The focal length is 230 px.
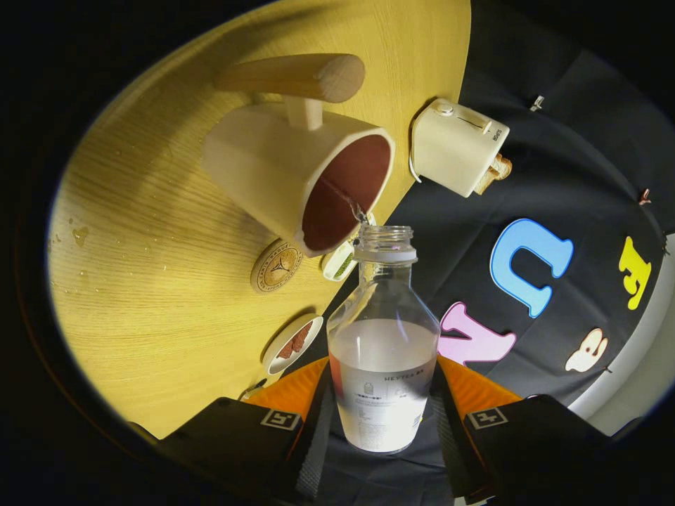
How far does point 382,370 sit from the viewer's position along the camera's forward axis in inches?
3.51

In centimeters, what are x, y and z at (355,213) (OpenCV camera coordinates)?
(1.0, -2.6, 12.8)

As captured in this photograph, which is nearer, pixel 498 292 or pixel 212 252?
pixel 212 252

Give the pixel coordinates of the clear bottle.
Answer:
[384, 351]

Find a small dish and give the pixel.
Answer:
(293, 344)

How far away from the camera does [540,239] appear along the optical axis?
0.55m

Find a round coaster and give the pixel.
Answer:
[276,266]

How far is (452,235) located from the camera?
65.6cm

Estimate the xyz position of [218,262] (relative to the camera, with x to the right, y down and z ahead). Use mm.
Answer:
(-106, 8, 183)

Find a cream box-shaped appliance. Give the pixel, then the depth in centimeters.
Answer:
(458, 146), 32.5 centimeters

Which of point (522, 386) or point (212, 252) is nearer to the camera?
point (212, 252)

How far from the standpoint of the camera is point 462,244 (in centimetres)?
64.3

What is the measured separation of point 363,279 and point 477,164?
37.7cm

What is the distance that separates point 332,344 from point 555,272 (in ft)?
2.76

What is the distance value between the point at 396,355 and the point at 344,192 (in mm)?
106

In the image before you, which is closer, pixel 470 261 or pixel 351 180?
pixel 351 180

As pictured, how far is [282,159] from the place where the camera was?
0.07 m

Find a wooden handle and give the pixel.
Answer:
(296,76)

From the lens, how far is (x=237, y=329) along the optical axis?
0.26 m

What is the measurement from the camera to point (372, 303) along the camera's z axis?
0.336ft

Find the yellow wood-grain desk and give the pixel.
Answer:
(162,281)

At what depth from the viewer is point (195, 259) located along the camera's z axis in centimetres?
15.8

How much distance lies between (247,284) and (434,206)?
64.1 cm
